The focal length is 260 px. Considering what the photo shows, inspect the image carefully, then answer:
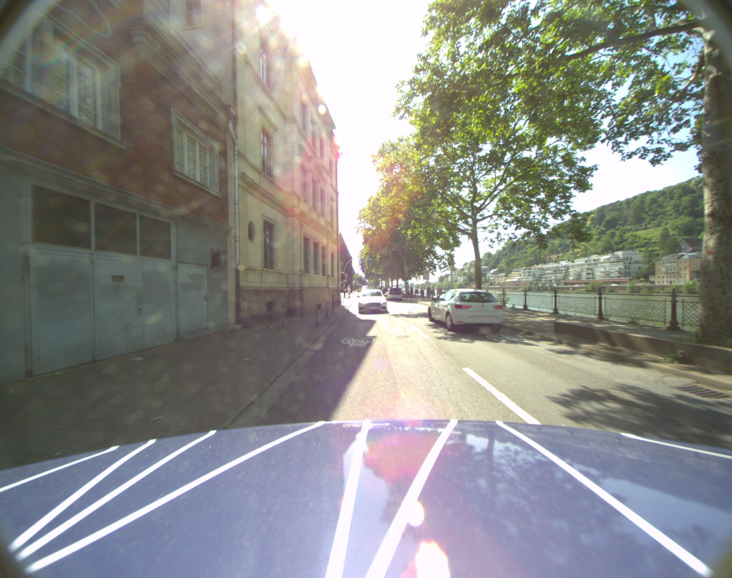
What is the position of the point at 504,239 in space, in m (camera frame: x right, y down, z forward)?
(10.01, -3.81, 18.81)

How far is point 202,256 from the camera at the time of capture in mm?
8010

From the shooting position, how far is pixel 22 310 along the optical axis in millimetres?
4222

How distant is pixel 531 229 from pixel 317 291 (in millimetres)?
15117

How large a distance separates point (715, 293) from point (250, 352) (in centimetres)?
1043

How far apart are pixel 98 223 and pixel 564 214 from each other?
73.9 feet

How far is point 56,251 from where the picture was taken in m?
4.67

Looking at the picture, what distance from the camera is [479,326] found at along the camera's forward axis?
292 inches

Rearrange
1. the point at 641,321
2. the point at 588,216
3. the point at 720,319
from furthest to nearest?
1. the point at 588,216
2. the point at 641,321
3. the point at 720,319

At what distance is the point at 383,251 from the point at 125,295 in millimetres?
42851

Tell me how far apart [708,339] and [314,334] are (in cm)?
989

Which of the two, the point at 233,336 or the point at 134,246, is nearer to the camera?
the point at 134,246

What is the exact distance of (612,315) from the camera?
1051 centimetres

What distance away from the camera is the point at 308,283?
15.1 metres

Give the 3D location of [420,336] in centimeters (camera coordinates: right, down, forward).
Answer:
(166, 138, 801)

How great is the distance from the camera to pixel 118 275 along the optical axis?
5.65 m

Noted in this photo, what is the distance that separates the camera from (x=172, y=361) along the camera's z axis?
19.2 feet

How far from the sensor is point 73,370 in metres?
4.87

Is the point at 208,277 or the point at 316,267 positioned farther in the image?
the point at 316,267

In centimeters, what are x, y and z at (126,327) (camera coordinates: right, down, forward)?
(-544, 80, 581)

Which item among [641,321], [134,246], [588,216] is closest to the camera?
[134,246]

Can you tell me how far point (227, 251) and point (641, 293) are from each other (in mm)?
14612
